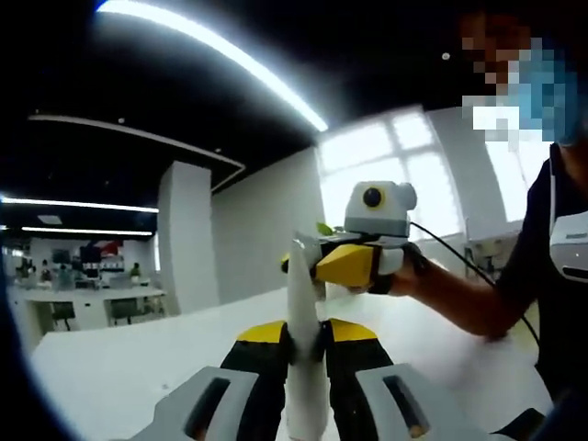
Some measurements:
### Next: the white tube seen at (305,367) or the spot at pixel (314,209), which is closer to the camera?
The white tube seen at (305,367), by the look of it.

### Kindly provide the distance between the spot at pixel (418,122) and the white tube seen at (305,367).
My estimate is 2.94 m.

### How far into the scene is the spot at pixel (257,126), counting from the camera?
2.42 m, roughly.

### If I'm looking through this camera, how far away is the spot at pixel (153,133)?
It's about 1.69 m away.

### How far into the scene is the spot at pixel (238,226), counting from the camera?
Around 3.48 m.

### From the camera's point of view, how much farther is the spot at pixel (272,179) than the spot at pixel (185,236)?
The gap is 0.81 m.

